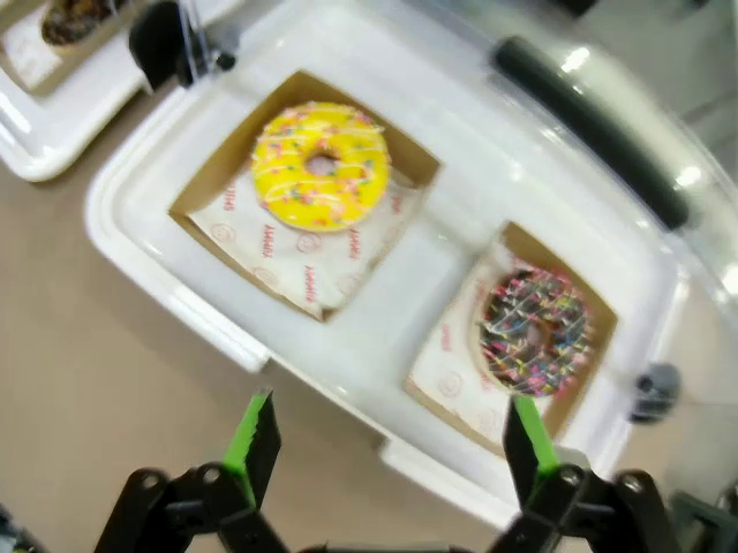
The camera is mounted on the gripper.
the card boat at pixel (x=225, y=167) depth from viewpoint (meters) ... 0.270
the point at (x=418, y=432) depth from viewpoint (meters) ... 0.279
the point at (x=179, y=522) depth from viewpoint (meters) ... 0.087
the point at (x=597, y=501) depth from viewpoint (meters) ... 0.082
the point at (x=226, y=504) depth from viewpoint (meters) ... 0.082
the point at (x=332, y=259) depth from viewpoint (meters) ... 0.280
